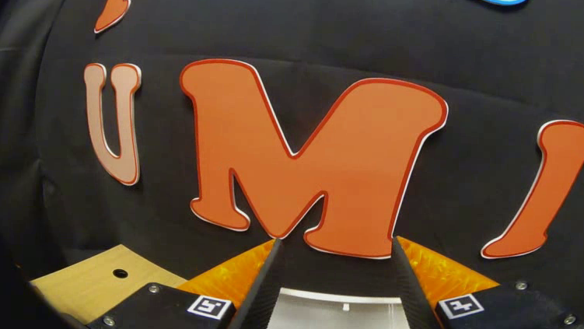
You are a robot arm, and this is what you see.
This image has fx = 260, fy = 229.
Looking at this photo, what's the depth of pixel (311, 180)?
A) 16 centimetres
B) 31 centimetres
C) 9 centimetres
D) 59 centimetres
B
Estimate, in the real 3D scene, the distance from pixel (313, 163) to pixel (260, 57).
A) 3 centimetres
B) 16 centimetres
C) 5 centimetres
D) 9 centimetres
B
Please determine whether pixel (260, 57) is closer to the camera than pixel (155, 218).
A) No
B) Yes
B
